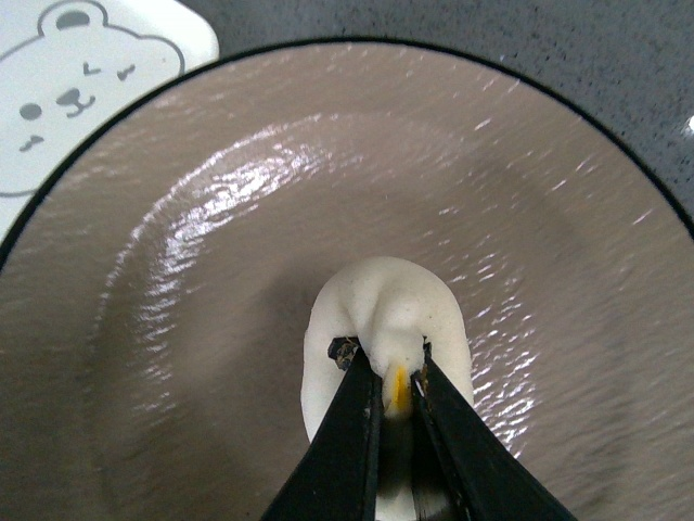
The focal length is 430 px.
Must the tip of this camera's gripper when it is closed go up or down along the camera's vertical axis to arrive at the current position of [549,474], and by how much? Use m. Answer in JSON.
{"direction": "down", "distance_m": 0.039}

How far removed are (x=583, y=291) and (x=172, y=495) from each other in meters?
0.140

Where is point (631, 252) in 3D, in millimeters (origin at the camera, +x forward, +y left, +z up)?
(138, -92, 5)

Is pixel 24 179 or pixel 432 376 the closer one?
pixel 432 376

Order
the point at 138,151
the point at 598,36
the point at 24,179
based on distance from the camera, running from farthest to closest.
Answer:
the point at 598,36, the point at 24,179, the point at 138,151

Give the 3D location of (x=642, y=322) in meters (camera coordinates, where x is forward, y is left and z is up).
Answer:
(0.131, -0.091, -0.017)

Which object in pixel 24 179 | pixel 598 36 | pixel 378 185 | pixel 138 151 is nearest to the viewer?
pixel 138 151

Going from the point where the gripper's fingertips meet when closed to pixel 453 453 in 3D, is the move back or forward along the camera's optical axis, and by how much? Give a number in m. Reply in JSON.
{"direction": "back", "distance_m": 0.036}

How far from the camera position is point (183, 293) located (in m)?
0.144

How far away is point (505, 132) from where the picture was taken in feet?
0.510

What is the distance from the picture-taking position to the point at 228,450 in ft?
0.420

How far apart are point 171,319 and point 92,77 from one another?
15.2 centimetres

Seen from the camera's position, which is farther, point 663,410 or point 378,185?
point 378,185

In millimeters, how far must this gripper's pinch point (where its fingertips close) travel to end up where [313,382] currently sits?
18

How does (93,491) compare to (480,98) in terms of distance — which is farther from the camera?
(480,98)

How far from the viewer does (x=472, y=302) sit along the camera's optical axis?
149 millimetres

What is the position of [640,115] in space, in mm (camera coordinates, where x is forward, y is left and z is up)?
(218, -150, 77)

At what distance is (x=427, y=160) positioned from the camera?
0.532 feet

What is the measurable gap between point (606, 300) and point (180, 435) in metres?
0.139

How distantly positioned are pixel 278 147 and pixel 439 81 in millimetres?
64

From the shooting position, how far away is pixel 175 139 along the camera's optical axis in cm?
14.7

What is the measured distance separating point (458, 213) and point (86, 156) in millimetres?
127

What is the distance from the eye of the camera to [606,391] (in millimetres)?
129

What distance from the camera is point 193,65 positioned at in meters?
0.217

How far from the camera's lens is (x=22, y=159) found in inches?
7.71

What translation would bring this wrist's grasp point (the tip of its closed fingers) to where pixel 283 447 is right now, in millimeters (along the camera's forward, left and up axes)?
(29, 28, -33)
